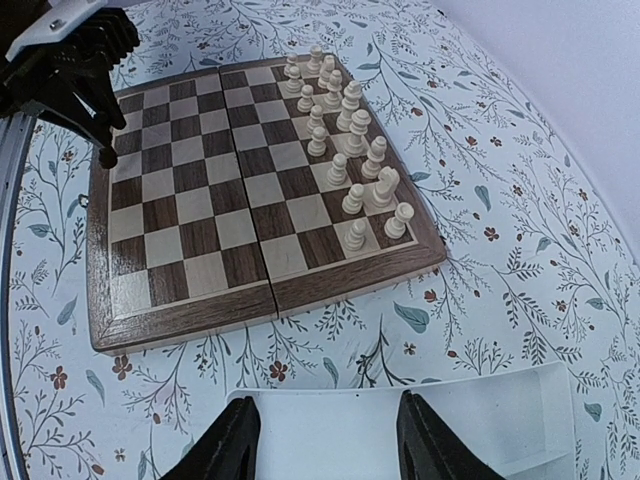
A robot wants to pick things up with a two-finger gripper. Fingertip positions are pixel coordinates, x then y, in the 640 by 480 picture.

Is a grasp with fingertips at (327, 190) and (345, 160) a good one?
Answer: Yes

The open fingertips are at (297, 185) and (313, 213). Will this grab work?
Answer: No

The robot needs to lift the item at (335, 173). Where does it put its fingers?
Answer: [[327, 163], [346, 188]]

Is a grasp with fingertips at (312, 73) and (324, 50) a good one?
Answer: No

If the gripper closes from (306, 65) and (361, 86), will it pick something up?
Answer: Yes

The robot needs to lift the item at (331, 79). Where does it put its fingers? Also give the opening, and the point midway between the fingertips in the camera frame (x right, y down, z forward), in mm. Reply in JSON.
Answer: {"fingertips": [[311, 75], [351, 81]], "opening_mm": 44, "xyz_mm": [10, -173, 342]}

